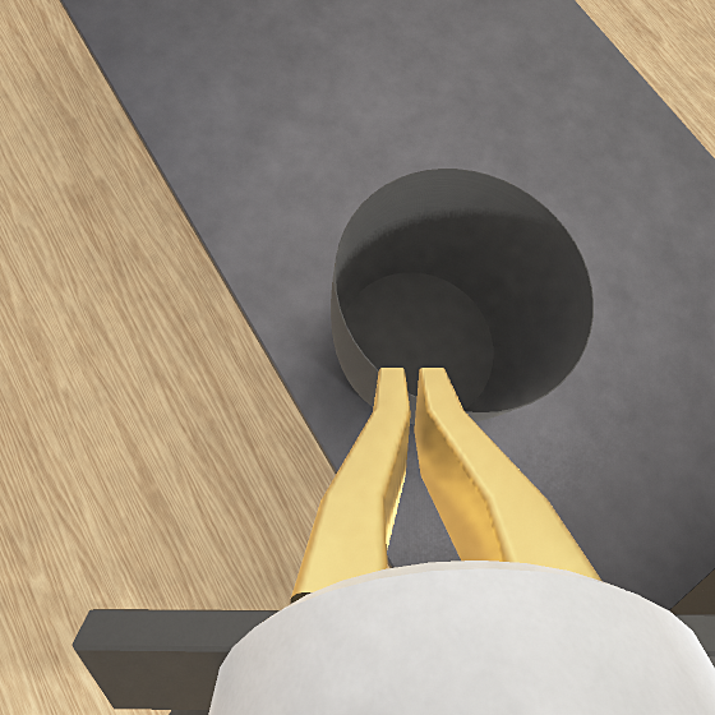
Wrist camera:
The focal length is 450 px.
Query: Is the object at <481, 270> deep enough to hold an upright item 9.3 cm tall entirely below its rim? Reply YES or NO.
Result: YES
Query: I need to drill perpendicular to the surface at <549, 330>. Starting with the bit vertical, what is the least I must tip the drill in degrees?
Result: 87 deg
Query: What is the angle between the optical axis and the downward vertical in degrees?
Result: 18 deg
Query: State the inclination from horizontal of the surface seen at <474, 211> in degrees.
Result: 88 deg
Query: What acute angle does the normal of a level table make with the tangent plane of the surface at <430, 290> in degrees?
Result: 90 deg
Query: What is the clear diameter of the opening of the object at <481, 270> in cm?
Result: 21.8 cm
